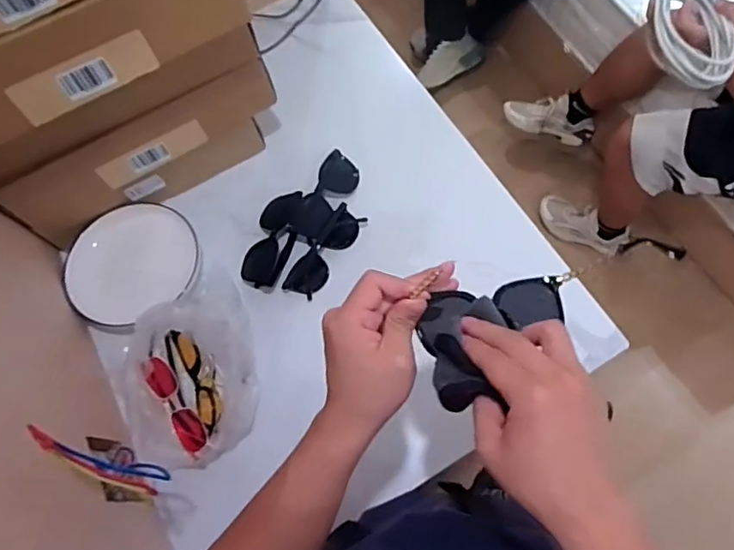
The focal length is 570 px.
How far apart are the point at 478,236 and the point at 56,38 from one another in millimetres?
532

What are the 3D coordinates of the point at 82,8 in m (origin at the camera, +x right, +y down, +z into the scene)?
(-0.264, -0.249, 0.540)

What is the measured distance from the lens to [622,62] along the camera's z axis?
57.69 inches

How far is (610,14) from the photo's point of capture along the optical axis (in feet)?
4.865

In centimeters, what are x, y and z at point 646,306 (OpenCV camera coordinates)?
(82.1, 9.2, 163.0)

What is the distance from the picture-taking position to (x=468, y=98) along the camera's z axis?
1914 millimetres

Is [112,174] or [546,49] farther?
[546,49]

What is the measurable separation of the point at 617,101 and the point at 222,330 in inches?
50.45

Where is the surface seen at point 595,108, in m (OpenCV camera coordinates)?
(0.650, -0.475, 1.570)

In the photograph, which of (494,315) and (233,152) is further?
(233,152)

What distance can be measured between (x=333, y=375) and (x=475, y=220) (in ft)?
1.397

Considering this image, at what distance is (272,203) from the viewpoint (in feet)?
2.633

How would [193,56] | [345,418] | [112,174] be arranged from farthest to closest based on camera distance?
[112,174]
[193,56]
[345,418]

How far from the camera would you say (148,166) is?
77.2 cm

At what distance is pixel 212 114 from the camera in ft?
2.459

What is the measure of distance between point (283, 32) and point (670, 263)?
48.90 inches

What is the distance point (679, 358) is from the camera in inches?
64.70

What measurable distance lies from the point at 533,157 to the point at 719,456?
1.041m

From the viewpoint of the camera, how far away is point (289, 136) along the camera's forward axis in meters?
0.860

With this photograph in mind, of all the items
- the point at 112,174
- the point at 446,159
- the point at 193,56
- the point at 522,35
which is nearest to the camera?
the point at 193,56

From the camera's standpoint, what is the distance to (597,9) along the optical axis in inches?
60.03

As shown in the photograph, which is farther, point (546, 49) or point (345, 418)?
point (546, 49)

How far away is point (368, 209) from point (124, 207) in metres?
0.337
